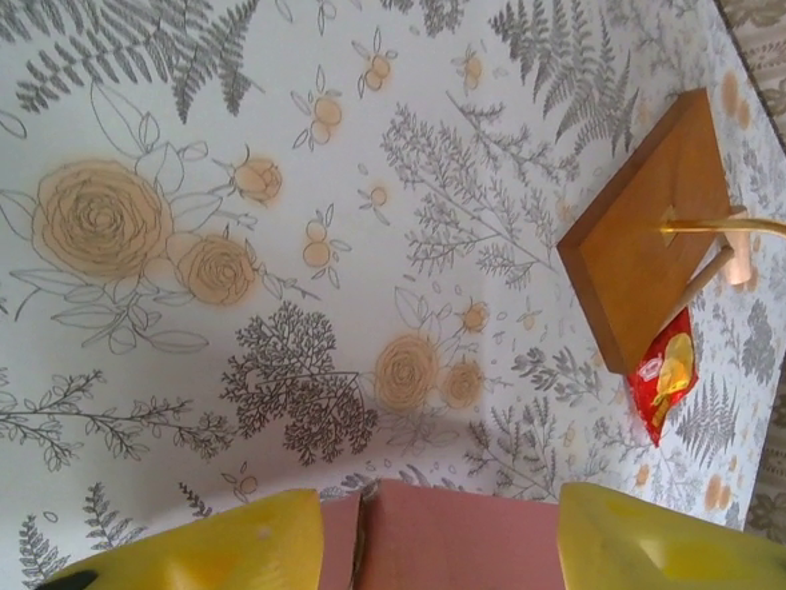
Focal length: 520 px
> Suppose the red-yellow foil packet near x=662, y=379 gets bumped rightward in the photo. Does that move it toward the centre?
no
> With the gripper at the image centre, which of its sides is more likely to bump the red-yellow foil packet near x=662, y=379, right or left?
right
